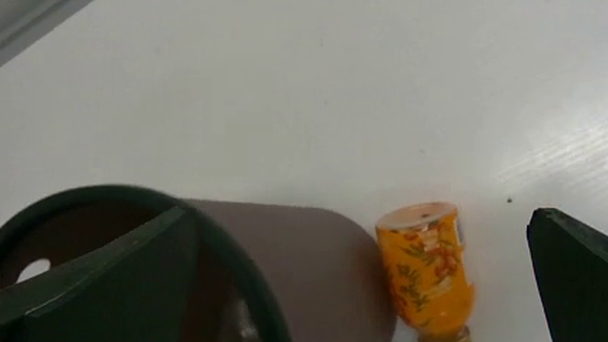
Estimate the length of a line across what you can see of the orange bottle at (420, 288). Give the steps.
Real span ≈ 5.5 cm
Edge pixels: (392, 295), (467, 279)
Span in pixels = √((467 − 392)² + (295 − 279)²) = 77 px
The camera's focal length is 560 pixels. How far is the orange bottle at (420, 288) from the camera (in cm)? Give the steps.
Depth = focal length × real span ÷ span in pixels = 560 × 5.5 ÷ 77 = 40.0 cm
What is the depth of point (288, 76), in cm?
51.2
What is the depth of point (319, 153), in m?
0.496
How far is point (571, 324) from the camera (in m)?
0.120
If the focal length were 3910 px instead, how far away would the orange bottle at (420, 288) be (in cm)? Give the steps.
Depth = focal length × real span ÷ span in pixels = 3910 × 5.5 ÷ 77 = 279.3 cm
